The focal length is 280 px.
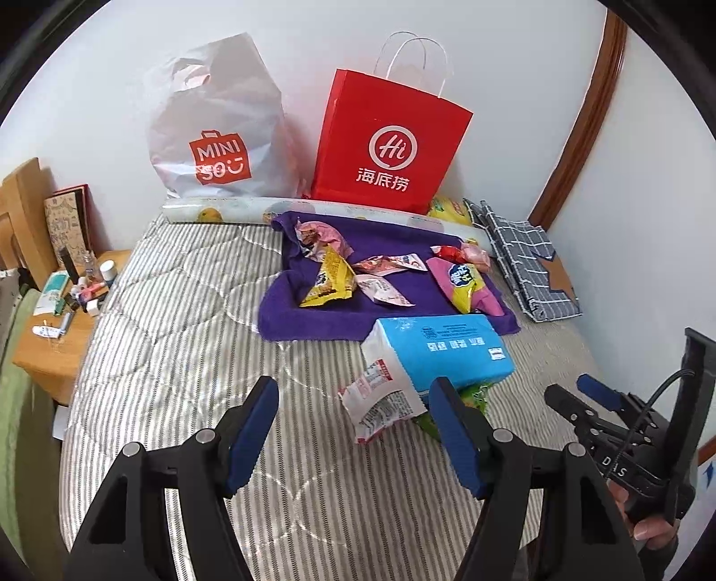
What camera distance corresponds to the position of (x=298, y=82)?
0.377 meters

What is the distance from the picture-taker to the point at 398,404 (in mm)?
212

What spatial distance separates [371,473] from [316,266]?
0.895ft

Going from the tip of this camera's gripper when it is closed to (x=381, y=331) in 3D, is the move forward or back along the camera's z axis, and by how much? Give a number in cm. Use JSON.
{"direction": "forward", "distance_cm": 13.6}

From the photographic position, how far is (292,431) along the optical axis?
0.753ft

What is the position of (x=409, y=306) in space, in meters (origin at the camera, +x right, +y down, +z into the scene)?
(0.076, -0.006, 0.374)

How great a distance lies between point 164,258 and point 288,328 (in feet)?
0.746

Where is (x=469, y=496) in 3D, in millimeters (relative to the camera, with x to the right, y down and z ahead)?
(118, 191, 217)

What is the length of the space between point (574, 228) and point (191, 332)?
927mm

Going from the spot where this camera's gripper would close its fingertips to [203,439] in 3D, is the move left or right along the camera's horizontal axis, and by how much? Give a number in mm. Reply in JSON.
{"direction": "left", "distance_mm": 46}

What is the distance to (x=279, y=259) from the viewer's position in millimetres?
378

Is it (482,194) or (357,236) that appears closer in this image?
(357,236)

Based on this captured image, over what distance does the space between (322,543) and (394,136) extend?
1.785ft

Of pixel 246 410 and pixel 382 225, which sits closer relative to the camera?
pixel 246 410

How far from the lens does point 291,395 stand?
0.835 ft

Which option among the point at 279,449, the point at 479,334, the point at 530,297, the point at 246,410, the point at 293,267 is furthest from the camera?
the point at 530,297

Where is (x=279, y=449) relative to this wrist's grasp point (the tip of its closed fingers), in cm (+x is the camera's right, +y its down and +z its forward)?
(-6.5, 8.8, 8.4)

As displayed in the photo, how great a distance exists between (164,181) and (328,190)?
11.71 inches

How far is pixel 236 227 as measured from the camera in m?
0.406

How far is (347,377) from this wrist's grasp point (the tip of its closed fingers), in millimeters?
156

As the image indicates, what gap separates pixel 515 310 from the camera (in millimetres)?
456

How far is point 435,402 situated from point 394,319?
0.567ft

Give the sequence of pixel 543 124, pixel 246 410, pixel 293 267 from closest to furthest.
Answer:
pixel 246 410
pixel 293 267
pixel 543 124

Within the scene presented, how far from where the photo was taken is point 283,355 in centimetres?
28.2

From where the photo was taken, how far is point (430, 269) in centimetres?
40.7

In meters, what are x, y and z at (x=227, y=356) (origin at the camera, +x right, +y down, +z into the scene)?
(-0.131, 0.047, 0.261)

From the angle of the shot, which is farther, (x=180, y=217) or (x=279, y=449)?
(x=180, y=217)
